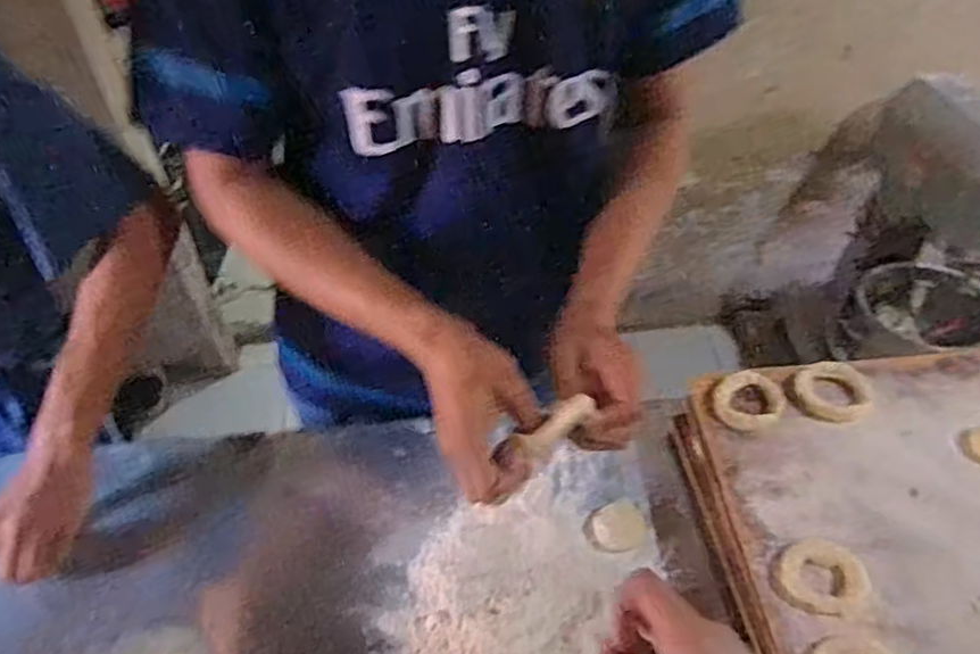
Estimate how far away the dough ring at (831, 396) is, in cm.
70.1
